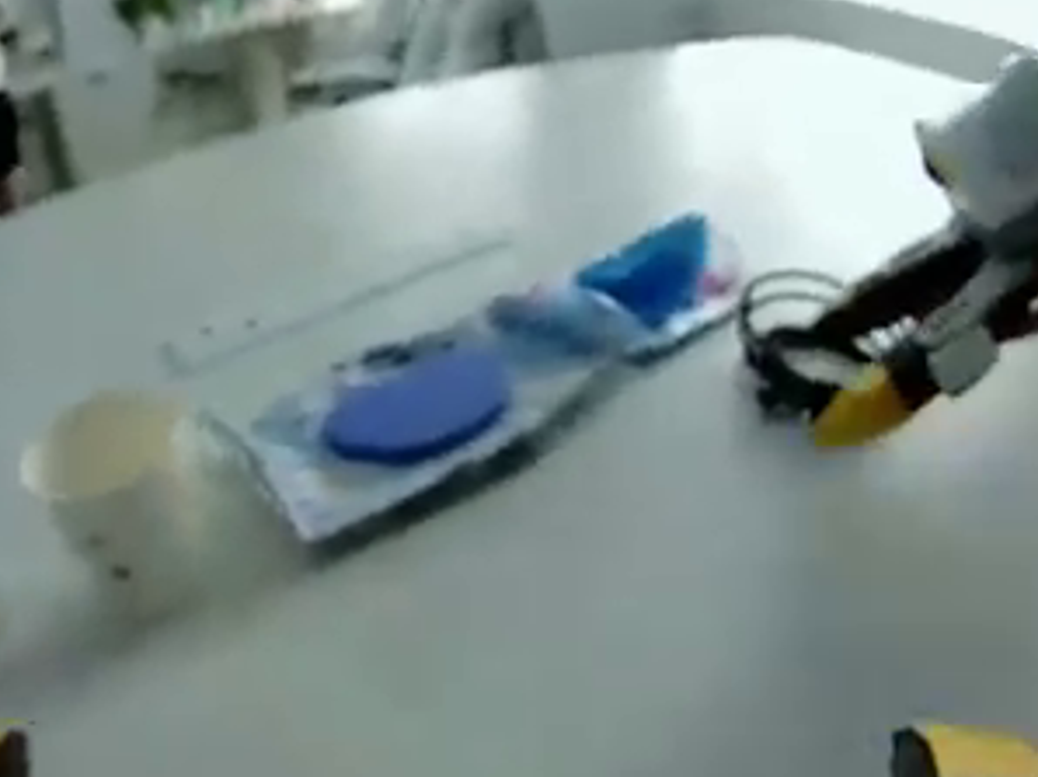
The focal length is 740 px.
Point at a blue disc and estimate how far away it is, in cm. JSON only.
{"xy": [430, 409], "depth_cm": 38.2}
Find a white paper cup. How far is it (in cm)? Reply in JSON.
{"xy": [113, 472], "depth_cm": 27.0}
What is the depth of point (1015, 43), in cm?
145.3
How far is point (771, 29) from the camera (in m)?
2.078
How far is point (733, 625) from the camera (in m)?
0.271
